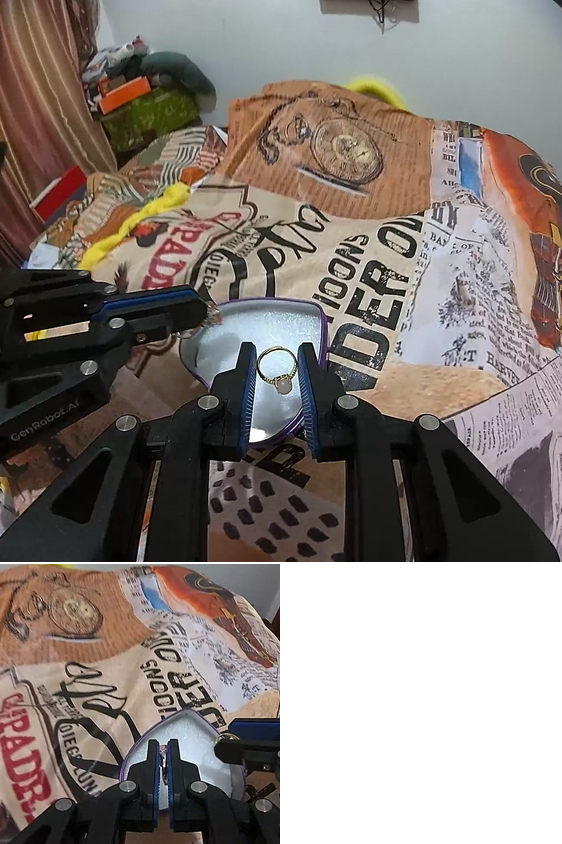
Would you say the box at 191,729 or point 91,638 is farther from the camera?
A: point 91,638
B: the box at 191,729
A
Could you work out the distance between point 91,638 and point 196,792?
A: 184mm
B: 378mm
B
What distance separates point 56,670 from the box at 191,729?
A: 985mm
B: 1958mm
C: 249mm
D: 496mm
C
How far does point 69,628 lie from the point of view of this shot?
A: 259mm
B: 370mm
B
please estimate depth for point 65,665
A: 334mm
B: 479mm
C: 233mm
A
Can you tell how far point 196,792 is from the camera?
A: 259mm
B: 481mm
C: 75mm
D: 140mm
C
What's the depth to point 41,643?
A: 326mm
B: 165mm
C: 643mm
A
